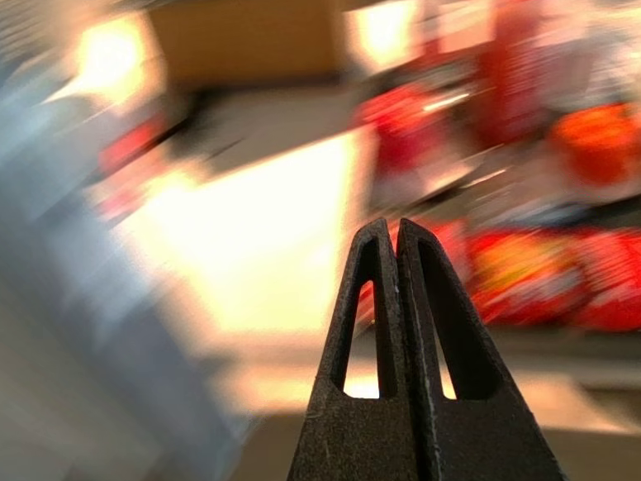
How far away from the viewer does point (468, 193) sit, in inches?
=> Roughly 21.1 inches.
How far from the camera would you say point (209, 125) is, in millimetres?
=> I'd say 725 millimetres.
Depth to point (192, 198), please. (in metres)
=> 0.623 metres from the camera.
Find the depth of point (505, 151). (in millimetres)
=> Its depth is about 562 millimetres.
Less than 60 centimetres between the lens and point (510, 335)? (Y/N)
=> Y
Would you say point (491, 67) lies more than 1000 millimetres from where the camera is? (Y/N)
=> N
